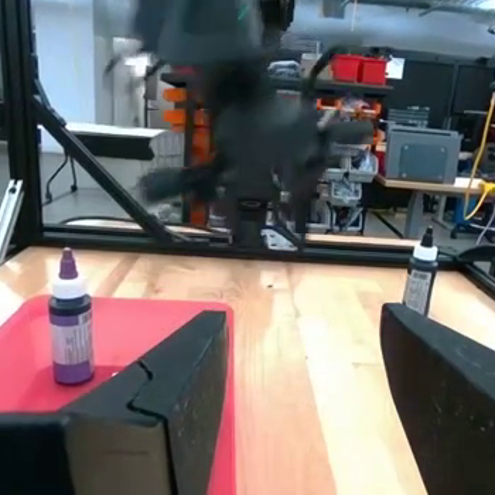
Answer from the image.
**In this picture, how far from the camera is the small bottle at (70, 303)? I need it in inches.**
14.9 in

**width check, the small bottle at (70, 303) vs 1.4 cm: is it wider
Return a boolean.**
true

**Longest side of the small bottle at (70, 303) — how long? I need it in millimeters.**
120 mm

